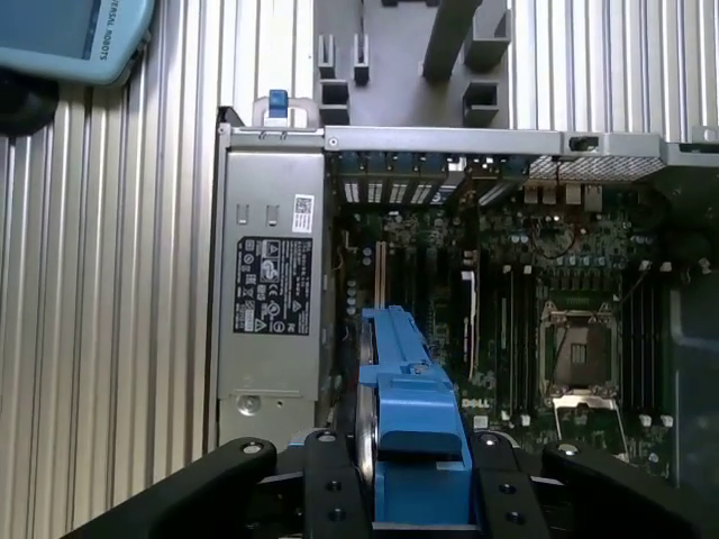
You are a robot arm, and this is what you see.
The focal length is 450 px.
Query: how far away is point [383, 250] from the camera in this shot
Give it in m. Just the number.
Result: 0.429
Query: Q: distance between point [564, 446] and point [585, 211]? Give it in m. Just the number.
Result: 0.378
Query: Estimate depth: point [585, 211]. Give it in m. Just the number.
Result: 0.439
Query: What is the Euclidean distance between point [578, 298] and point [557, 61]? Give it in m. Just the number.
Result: 0.254
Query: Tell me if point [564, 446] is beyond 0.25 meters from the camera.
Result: no
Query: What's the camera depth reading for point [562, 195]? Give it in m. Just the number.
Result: 0.425
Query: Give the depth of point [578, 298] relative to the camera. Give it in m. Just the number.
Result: 0.440
